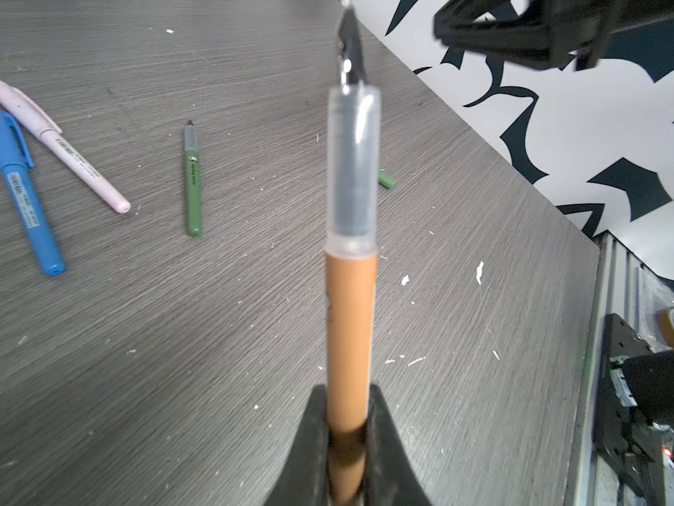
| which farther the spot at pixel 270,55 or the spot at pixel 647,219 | The spot at pixel 647,219. |
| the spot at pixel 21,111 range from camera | 21 cm. |
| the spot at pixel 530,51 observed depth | 18 cm. |
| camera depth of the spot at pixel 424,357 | 26 cm. |
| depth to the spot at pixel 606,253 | 49 cm. |
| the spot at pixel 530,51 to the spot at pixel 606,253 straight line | 48 cm. |
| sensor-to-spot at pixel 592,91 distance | 45 cm. |
